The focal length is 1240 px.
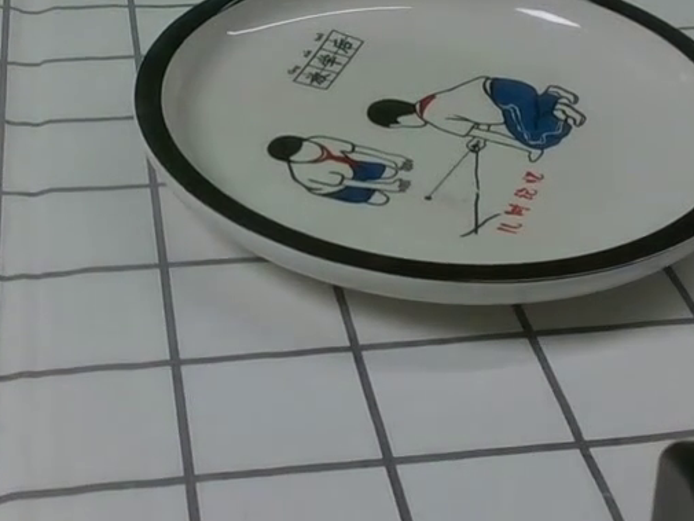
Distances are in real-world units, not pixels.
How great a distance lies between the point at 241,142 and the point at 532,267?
0.11 metres

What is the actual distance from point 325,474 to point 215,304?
6.5 centimetres

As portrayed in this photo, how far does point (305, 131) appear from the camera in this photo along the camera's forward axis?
15.32 inches

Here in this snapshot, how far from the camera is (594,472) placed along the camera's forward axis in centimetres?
29.7

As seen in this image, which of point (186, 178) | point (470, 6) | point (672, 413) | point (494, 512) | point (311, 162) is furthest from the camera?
point (470, 6)

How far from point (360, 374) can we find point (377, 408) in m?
0.01

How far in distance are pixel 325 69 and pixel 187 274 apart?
0.357 ft

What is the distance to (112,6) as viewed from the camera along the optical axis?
0.46 metres

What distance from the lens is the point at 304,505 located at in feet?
0.93

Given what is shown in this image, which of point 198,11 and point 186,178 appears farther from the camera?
point 198,11

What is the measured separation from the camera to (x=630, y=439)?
0.31m

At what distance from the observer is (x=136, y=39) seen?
44.5cm

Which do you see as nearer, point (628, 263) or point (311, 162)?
point (628, 263)

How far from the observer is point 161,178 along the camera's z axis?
37.8 centimetres

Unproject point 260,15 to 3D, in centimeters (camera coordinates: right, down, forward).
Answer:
(-3.0, -8.6, 43.2)

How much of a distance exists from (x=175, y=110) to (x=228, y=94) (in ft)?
0.09

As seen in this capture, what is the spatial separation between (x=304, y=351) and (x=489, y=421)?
51 millimetres

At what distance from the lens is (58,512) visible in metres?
0.28

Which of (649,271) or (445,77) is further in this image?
(445,77)

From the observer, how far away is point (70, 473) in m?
0.29

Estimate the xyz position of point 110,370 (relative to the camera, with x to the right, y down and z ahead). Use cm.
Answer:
(-6.0, 2.8, 31.2)

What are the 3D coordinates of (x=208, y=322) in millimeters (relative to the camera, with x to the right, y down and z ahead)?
(-37, 16, 329)

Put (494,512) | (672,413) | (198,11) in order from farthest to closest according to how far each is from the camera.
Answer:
(198,11), (672,413), (494,512)
